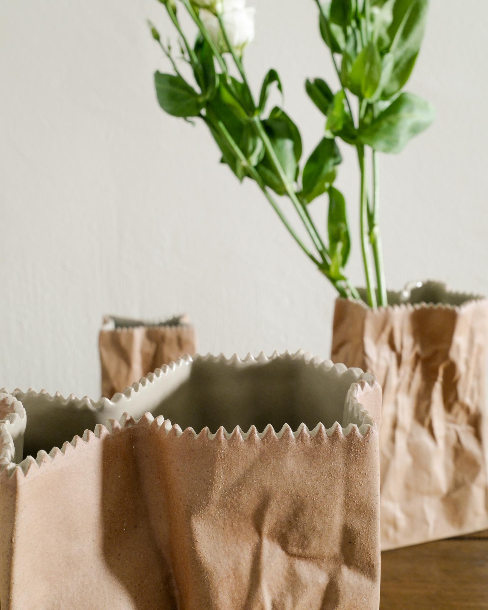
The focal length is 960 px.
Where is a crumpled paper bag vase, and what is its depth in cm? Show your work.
Position in the image: (141, 348)
Endpoints: (100, 365), (193, 326)
Apparent span = sqrt((193 - 100)**2 + (365 - 326)**2) = 101 px
Actual span ~ 8.6 cm
Depth = focal length * actual span / apparent span = 960 * 8.6 / 101 = 81.7 cm
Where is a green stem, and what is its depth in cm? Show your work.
Position in the image: (283, 177)
Endpoints: (217, 13), (323, 258)
Apparent span = sqrt((323 - 217)**2 + (258 - 13)**2) = 267 px
Actual span ~ 22.0 cm
Depth = focal length * actual span / apparent span = 960 * 22.0 / 267 = 79.1 cm
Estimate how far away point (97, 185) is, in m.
1.08
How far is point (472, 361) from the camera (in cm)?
74.0
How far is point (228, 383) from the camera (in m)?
0.63
